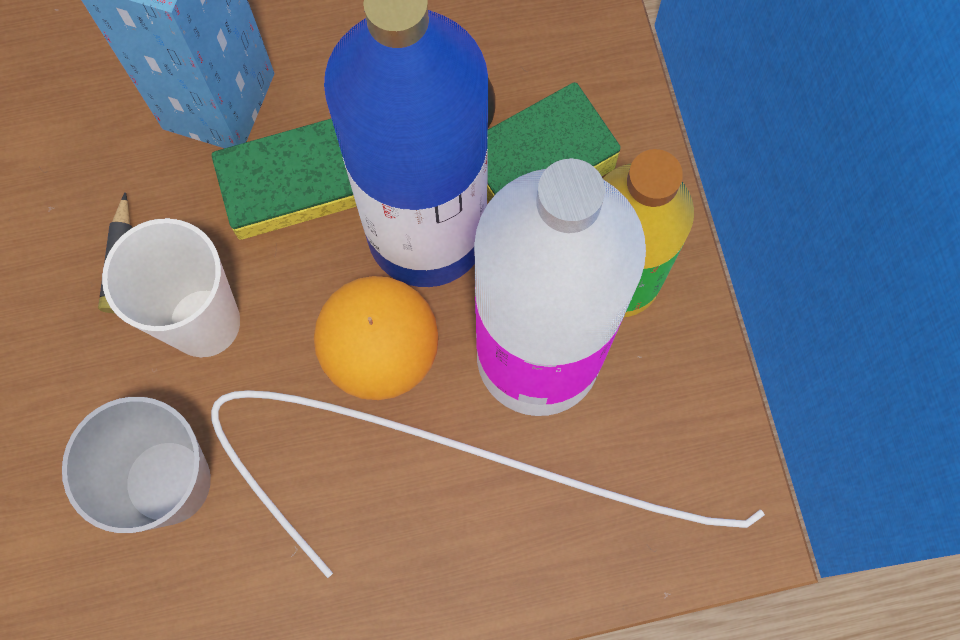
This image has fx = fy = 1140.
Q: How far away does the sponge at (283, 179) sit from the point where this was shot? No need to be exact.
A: Approximately 82 cm.
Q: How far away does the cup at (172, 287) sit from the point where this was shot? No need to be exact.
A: Approximately 80 cm.
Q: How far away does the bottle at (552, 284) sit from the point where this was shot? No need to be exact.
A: Approximately 55 cm.
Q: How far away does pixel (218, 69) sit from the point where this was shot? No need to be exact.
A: Approximately 76 cm.
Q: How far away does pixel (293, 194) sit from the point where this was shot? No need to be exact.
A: Approximately 81 cm.
